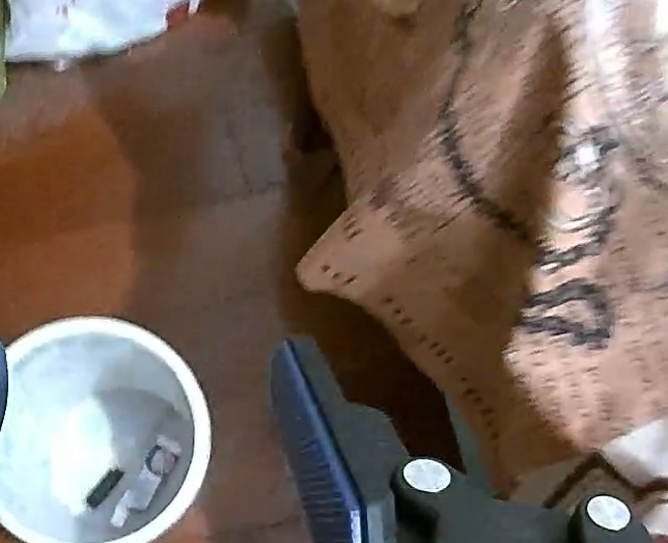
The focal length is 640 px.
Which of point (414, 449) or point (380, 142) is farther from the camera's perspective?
point (414, 449)

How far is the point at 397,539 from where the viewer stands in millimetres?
79

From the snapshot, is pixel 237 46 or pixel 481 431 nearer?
pixel 481 431

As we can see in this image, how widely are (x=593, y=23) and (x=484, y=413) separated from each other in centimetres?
19.8

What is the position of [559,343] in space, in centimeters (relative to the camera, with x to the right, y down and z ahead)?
(10.7, 3.4, 28.5)

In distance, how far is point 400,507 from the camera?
0.083m

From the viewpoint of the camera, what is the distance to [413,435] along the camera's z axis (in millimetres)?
651

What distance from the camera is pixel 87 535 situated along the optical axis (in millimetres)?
541

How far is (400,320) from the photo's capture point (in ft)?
1.192

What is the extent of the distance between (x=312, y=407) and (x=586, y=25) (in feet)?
0.684

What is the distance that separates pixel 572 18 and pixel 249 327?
501 millimetres

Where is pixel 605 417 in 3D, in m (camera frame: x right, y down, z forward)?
(0.125, 0.066, 0.264)

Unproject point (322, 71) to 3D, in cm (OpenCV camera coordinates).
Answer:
(-0.5, -14.9, 46.7)

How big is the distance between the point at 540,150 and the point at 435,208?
0.198 ft

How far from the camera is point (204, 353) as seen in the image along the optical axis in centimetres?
65.3

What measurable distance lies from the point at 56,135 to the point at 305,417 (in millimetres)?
736

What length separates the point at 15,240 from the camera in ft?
2.186

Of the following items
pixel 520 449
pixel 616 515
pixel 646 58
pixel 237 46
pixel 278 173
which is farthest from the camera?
pixel 237 46

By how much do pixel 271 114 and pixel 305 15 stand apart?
31.4 cm

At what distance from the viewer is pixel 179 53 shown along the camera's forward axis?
0.801 m

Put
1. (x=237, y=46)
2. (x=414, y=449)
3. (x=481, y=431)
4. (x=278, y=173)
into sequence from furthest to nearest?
(x=237, y=46) > (x=278, y=173) > (x=414, y=449) > (x=481, y=431)

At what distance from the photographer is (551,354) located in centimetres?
28.5

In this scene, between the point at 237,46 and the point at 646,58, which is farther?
the point at 237,46
